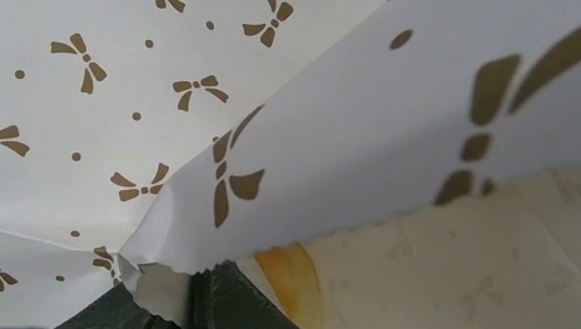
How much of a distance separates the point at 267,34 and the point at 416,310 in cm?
18.8

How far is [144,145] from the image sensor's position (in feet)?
0.524

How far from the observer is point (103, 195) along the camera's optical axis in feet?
0.513

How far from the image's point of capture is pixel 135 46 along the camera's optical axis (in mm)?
157

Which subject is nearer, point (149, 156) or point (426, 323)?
point (149, 156)

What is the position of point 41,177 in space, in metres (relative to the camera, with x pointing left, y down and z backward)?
(0.075, 0.004, -0.154)

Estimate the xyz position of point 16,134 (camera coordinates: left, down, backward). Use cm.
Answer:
(8.2, -0.9, -15.3)

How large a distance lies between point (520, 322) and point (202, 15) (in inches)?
9.10

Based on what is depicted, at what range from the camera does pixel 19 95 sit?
153 mm

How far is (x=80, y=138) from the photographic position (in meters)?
0.157

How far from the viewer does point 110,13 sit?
154 mm

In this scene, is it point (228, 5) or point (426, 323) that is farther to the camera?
point (426, 323)

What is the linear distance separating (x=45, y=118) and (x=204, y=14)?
57 mm

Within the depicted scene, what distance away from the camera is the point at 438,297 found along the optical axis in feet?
0.950

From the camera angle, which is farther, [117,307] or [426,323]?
[426,323]

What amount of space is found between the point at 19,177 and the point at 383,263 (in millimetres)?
194

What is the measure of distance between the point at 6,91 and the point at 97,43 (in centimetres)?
3.1

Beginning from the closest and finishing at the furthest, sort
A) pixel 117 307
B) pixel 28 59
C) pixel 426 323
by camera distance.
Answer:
pixel 117 307
pixel 28 59
pixel 426 323

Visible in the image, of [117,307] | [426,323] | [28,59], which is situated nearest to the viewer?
[117,307]

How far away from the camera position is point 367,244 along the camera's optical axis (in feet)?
0.950

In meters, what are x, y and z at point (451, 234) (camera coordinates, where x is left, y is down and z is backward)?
(-0.082, 0.036, -0.293)

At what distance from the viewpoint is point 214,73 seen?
159 millimetres
